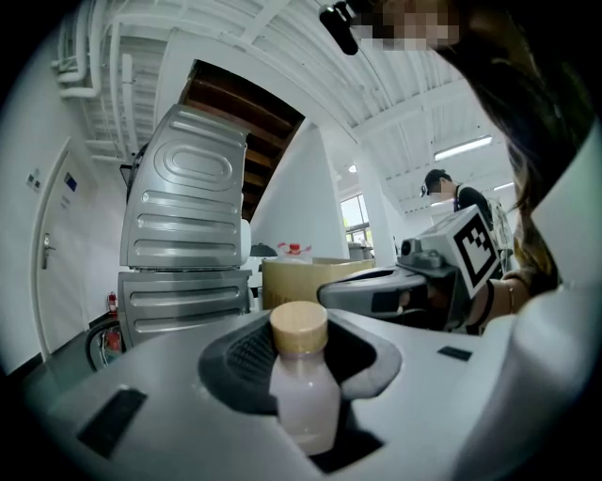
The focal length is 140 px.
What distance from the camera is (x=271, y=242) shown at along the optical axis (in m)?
1.854

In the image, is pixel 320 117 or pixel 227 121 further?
pixel 320 117

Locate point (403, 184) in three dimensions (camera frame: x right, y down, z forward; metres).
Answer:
(2.675, -1.514, 3.135)

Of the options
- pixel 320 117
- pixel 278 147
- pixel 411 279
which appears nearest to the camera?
pixel 411 279

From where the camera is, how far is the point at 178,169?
1.401 ft

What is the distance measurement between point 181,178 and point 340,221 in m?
1.105

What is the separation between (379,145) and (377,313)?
273.2cm

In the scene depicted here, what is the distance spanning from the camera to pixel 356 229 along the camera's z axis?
187.54 inches

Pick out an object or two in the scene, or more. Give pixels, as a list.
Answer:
- small bottle [303, 400]

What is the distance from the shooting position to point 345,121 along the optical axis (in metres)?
1.387

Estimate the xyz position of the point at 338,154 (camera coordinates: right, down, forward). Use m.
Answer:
(0.529, -1.267, 1.834)

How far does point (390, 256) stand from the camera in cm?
153.7

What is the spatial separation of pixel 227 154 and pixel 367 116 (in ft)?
6.329

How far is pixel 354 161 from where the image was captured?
1.909 meters

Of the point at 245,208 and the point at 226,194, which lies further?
the point at 245,208

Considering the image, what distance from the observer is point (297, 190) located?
152.3 cm

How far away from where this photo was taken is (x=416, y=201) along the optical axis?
4.203 meters

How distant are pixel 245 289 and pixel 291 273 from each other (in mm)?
236
